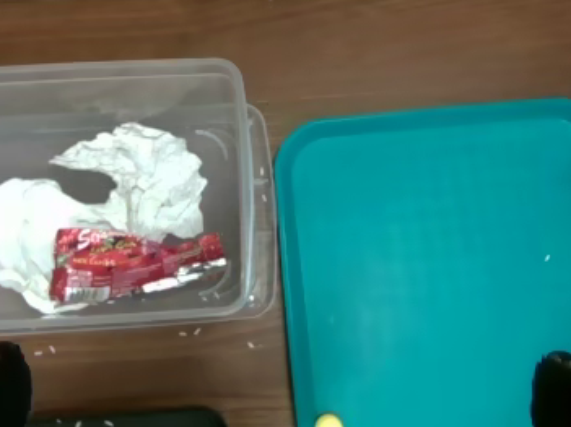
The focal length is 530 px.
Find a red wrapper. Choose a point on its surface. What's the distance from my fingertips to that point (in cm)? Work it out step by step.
Where the fingertips would meet: pixel (279, 371), depth ~ 9.5 cm
Red wrapper: pixel (135, 263), depth ~ 41.4 cm
Ahead = object depth - fingertip depth = 41.4 - 9.5 = 31.9 cm
Right of the fingertips ~ -11.6 cm
Down from the fingertips ~ 2.8 cm
Straight-line distance = sqrt(ahead**2 + right**2 + down**2) = sqrt(31.9**2 + (-11.6)**2 + 2.8**2) = 34.1 cm
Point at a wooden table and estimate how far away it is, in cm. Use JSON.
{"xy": [248, 328], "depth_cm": 44.0}
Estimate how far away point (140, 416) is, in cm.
42.0
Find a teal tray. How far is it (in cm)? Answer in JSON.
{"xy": [461, 265], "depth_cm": 45.0}
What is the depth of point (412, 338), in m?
0.435
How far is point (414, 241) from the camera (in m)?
0.456
